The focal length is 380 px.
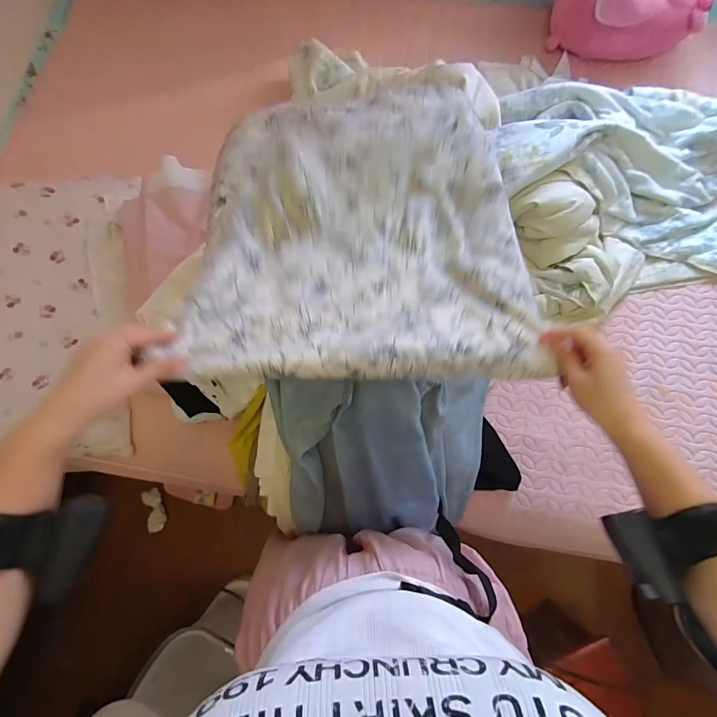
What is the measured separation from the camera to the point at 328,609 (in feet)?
1.102

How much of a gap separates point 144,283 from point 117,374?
0.560 metres

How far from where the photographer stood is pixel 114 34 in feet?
3.503

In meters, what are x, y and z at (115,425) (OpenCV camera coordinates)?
(-0.535, 0.147, 0.837)

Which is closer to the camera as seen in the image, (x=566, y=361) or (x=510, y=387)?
(x=566, y=361)

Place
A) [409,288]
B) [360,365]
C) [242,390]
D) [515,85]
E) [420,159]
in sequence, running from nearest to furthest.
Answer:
1. [360,365]
2. [409,288]
3. [420,159]
4. [242,390]
5. [515,85]

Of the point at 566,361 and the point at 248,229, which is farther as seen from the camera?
the point at 248,229

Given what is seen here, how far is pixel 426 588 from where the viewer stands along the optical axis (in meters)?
0.374

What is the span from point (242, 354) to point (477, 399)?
0.542m

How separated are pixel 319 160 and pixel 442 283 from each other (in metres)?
0.253

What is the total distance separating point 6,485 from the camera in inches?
10.80

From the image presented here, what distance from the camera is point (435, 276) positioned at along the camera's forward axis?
0.520 m

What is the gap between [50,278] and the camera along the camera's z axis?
2.854ft

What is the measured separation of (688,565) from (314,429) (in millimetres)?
517

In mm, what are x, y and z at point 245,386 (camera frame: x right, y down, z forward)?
(-221, 55, 745)

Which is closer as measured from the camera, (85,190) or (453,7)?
(85,190)

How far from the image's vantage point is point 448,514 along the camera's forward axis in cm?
79.2

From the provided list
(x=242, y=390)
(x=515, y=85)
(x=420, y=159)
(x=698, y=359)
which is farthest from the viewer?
(x=515, y=85)

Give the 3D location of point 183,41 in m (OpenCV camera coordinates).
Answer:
(-0.503, -0.909, 1.092)

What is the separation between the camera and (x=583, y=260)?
2.773 feet

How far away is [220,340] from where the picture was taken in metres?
0.411

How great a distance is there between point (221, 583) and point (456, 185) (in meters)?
1.243

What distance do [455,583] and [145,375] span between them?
0.378 meters
